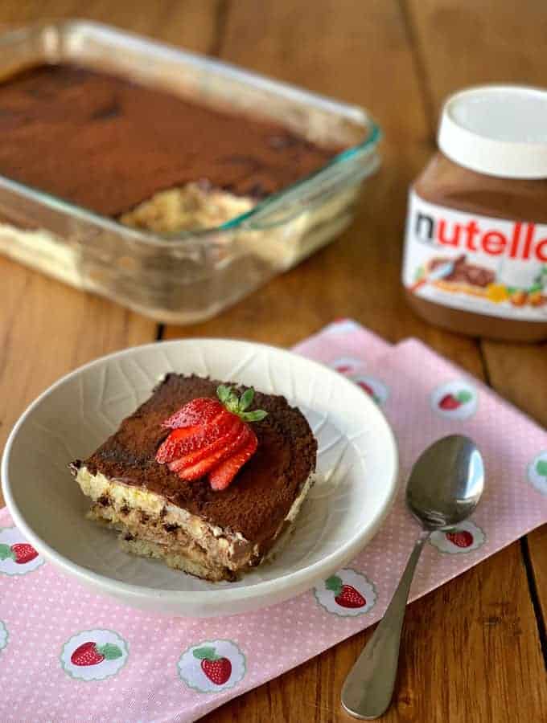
Does the dessert slice at pixel (201, 475) surpass 6.2 inches in width? (yes/no)
Answer: no
Set the gripper width for the strawberry garnish at pixel (211, 437): how wide is it? Tell me briefly.
Answer: Looks like 1.4 inches.
Between the green strawberry leaf at pixel (240, 403) and the strawberry garnish at pixel (211, 437), what's the distance? Tell me briefly.
Answer: It's about 1.0 inches.
Please, the length of the green strawberry leaf at pixel (240, 403)? Tell me briefly.
Answer: Roughly 0.9 inches.
